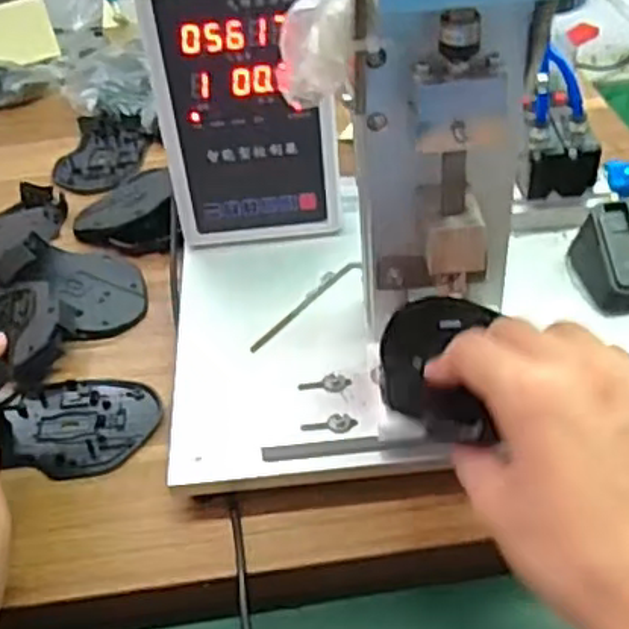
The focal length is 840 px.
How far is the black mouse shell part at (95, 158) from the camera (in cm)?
72.9
